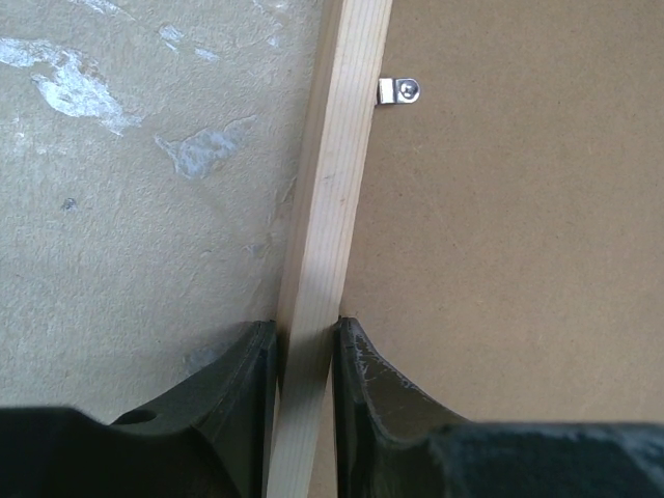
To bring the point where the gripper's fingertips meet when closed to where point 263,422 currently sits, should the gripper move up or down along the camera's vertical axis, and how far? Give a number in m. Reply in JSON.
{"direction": "down", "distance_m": 0.018}

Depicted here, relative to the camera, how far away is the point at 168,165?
13.3cm

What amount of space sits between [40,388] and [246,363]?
0.251 feet

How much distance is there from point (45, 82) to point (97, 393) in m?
0.092

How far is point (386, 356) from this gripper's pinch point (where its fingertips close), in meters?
0.036

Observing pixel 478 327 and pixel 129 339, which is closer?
pixel 129 339

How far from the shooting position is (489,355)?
0.179 m

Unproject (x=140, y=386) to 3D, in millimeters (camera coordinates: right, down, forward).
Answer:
(-61, 44, 142)

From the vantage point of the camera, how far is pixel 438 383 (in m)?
0.174

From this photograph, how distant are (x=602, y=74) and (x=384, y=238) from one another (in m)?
0.107

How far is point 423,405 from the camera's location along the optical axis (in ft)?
0.256

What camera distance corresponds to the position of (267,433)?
12.1 cm

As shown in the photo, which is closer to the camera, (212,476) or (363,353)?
(212,476)

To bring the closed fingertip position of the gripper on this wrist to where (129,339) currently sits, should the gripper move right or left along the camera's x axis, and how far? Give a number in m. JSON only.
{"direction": "left", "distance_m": 0.055}

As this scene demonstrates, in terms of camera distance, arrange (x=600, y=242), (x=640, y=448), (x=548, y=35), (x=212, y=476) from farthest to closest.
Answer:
(x=600, y=242)
(x=548, y=35)
(x=212, y=476)
(x=640, y=448)

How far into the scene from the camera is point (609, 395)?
7.95 inches

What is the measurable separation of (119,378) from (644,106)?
22.1cm

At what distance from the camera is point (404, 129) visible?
0.497ft

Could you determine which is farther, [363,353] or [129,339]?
[129,339]

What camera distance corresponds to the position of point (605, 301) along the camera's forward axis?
0.192m

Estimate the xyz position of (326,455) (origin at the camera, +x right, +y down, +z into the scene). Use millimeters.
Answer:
(-2, 79, 168)

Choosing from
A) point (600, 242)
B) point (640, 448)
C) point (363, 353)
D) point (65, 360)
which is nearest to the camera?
point (640, 448)

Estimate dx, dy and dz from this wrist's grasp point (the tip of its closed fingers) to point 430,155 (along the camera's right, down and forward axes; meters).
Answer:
(0.043, -0.059, 0.008)

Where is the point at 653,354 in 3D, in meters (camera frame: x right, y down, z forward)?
(0.150, 0.049, 0.206)

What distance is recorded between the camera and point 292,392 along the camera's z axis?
0.471 ft

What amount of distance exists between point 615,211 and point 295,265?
0.138m

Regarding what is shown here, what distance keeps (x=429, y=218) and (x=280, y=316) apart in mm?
63
